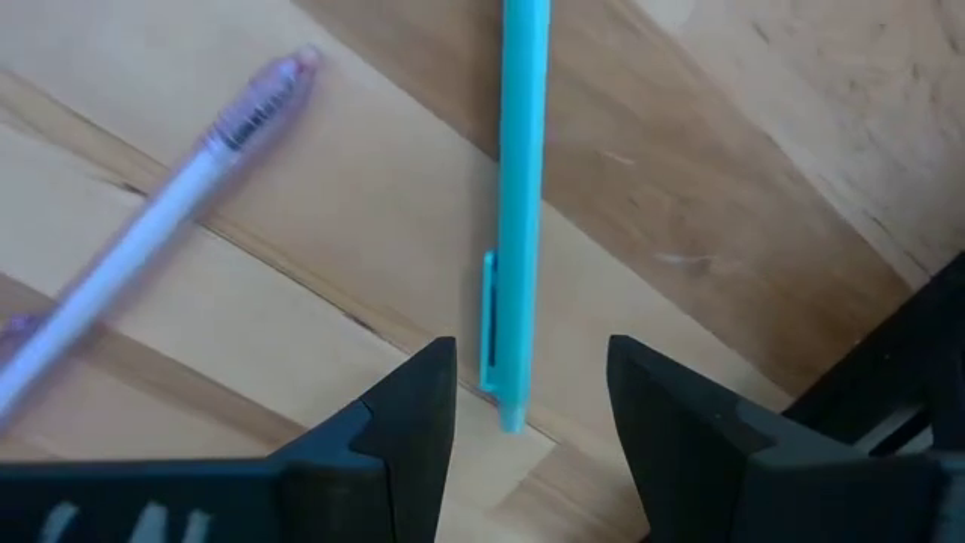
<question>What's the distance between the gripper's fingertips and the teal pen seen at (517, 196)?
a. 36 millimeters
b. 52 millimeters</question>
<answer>a.</answer>
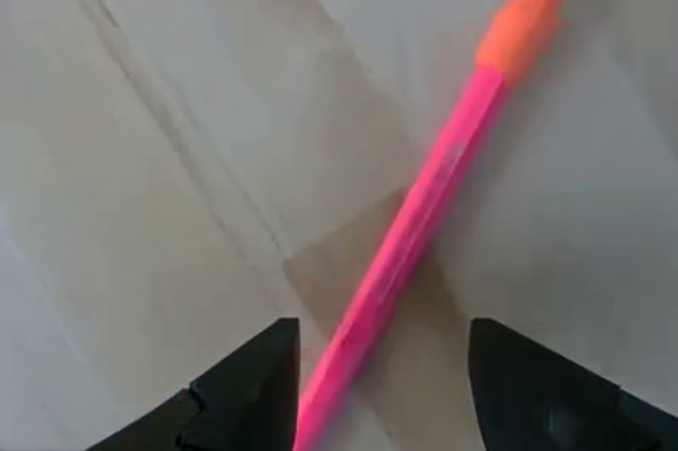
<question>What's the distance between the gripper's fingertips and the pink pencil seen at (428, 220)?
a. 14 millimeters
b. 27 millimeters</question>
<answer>b.</answer>
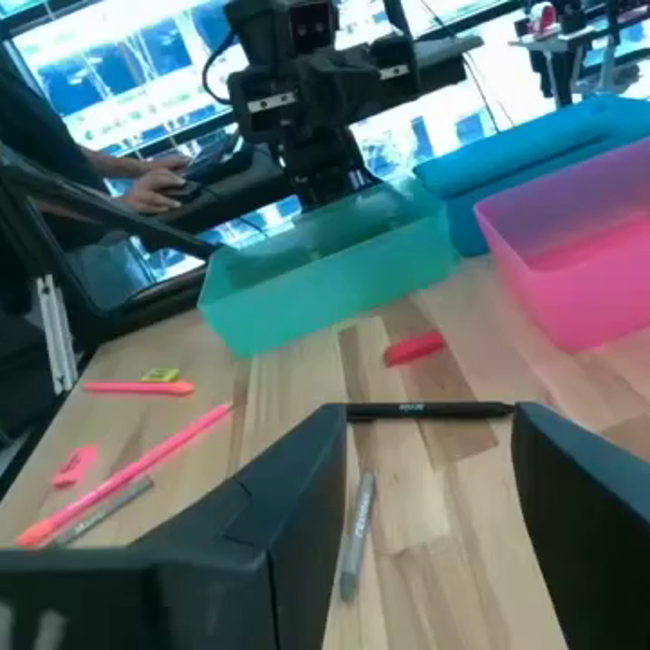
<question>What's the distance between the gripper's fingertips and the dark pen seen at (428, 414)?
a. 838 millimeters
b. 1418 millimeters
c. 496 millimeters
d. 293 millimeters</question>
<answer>d.</answer>
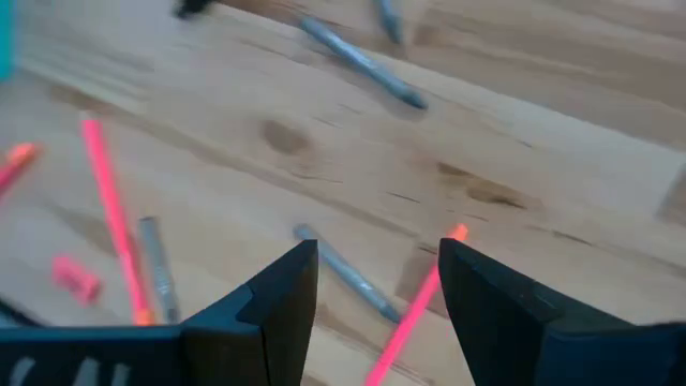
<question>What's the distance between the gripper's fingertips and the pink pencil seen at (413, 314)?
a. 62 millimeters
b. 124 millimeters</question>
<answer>b.</answer>
